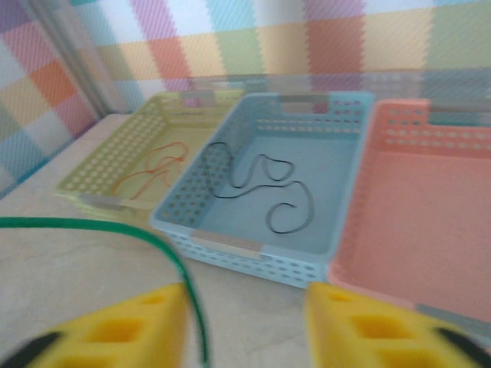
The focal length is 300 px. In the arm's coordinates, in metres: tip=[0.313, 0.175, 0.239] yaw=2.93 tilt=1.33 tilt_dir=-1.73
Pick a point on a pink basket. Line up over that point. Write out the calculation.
Pink basket: pixel (422, 199)
Going straight down, the gripper lands: below the image
Error right in the image ≈ 0.180 m
Error up in the image ≈ 0.223 m
Image right, in the arm's axes = (cos(yaw), sin(yaw)) = (cos(2.93), sin(2.93)) = (-0.978, 0.210)
Image up, in the arm's axes = (-sin(yaw), cos(yaw)) = (-0.210, -0.978)
Move = error right × image right + error up × image up = 0.180 × (-0.978, 0.210) + 0.223 × (-0.210, -0.978) = (-0.223, -0.180) m
Target = tip + move = (0.313, 0.175) + (-0.223, -0.180) = (0.090, -0.005) m
Length of the move = √((-0.223)² + (-0.180)²) = 0.287 m
Lined up before the move (within 0.02 m)? 0.287 ≥ 0.02, so no
